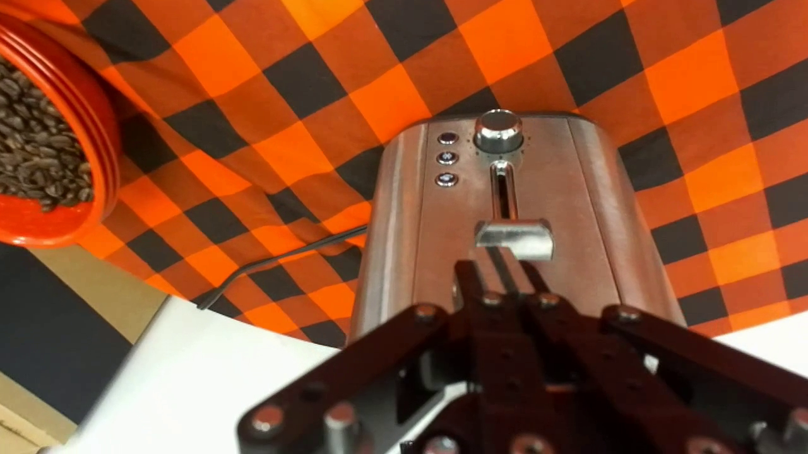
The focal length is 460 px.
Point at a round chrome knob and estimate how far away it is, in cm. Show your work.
Position in the image: (497, 127)
Endpoints: (475, 131), (521, 131)
Span in the image = 521 − 475 = 46 px
Actual span ≈ 2.5 cm
Depth = focal length × actual span / span in the image = 460 × 2.5 / 46 = 25.0 cm
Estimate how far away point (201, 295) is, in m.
0.461
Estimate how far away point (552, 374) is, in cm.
10.9
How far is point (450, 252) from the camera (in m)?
0.211
